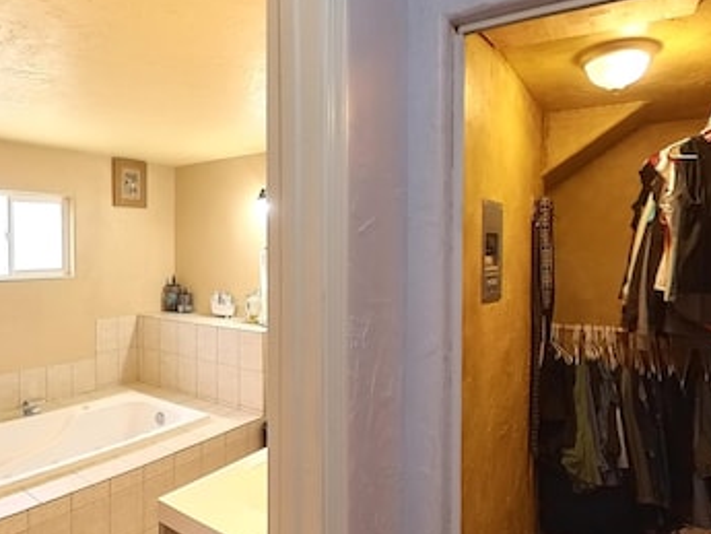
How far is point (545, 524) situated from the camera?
2.97 m

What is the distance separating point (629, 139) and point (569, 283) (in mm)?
781

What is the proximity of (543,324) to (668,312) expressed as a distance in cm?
50

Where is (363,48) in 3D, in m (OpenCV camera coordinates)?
(0.01, -0.38, 0.95)

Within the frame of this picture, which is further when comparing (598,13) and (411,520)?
(598,13)

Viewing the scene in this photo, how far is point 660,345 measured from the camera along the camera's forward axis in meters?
2.77

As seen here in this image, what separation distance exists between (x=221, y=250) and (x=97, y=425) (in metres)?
1.52

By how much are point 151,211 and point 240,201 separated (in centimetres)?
77

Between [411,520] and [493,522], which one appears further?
[493,522]

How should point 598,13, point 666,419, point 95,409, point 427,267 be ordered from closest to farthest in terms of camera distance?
point 427,267, point 598,13, point 666,419, point 95,409

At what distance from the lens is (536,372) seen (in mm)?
2639

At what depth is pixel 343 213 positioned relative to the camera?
898 mm

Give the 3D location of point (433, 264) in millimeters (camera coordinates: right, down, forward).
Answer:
(142, -5, 1127)

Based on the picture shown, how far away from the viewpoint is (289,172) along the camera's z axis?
0.89 meters

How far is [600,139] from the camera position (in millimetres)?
2841

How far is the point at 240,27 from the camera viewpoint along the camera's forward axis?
1.65 meters

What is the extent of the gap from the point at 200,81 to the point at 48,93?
0.71 meters

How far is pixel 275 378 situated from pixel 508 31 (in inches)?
48.0

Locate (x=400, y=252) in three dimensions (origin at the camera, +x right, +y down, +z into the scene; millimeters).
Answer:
(78, -30, 1119)

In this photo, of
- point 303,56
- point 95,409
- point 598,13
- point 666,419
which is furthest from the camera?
point 95,409

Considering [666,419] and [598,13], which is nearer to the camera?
[598,13]

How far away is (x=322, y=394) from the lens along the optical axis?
886mm

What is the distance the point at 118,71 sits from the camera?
6.37 ft
